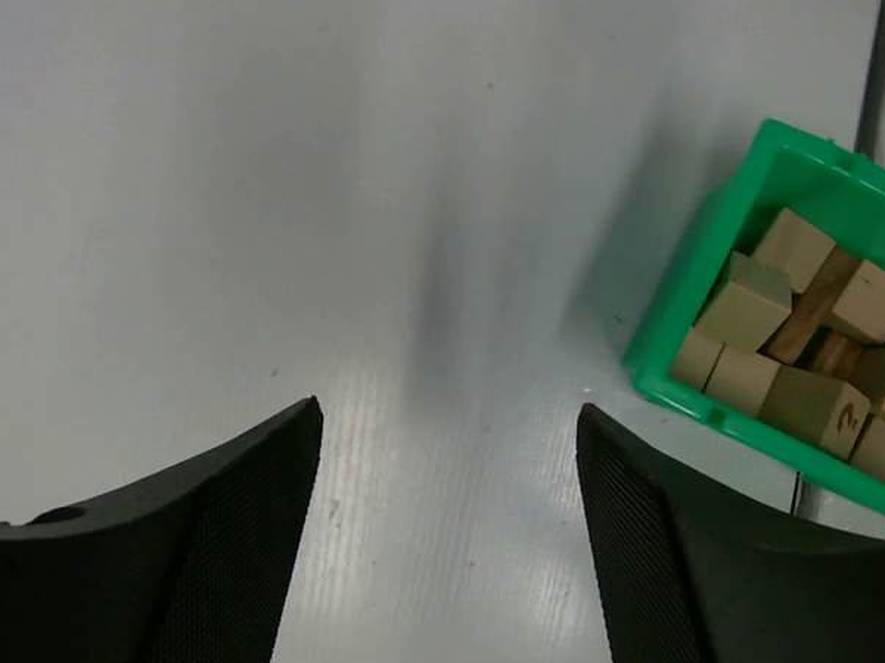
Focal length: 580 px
In image terms, to be aligned with the gripper, the green bin at (875, 212) must travel to the left.
the location of the green bin at (875, 212) relative to the tan block at (751, 304), in camera left/right, up/down, forward/back: 1.8 inches to the right, 1.4 inches up and 0.6 inches back
